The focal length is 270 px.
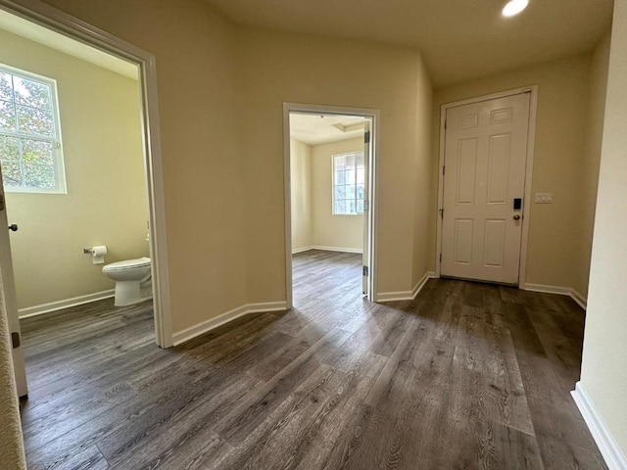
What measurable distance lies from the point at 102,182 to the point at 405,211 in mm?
3248

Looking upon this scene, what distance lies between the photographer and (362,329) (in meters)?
2.16

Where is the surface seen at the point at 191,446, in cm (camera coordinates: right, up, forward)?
(-51, -89, 112)

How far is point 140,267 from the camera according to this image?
2641 mm

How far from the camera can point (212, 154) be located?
213 centimetres

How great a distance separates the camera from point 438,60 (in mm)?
2801

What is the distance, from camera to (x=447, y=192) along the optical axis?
3500 mm

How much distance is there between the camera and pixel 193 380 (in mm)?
1543

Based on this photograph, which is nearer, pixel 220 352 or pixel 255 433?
pixel 255 433

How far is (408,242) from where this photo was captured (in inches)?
110

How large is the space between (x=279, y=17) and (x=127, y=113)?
6.79 ft

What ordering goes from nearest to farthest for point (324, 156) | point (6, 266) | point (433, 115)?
point (6, 266), point (433, 115), point (324, 156)

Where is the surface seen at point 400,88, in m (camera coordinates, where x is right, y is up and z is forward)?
(0.85, 1.43, 2.60)

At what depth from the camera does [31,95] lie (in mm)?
2447

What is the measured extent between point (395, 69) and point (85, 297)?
3.92 meters

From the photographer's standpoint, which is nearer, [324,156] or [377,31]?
[377,31]

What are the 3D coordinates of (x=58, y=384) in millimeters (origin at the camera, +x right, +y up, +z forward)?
(-1459, -854, 1518)

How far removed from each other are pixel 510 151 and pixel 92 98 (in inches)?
182

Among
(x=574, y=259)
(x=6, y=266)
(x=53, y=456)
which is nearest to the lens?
(x=53, y=456)

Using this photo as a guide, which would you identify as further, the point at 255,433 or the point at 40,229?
the point at 40,229

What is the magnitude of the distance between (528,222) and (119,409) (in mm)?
4004

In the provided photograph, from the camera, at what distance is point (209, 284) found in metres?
2.17

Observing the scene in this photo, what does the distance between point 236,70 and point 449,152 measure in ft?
8.87
